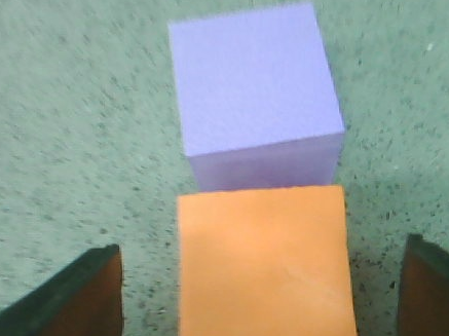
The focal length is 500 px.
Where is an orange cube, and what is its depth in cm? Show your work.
Location: (268, 310)
Endpoints: (180, 289), (350, 280)
Span in pixels = √((350 - 180)² + (289 - 280)²) = 170 px
True span ≈ 5.6 cm
Depth = focal length × true span / span in pixels = 500 × 5.6 / 170 = 16.5 cm
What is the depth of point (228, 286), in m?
0.167
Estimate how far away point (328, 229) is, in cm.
17.3
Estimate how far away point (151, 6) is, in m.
0.289
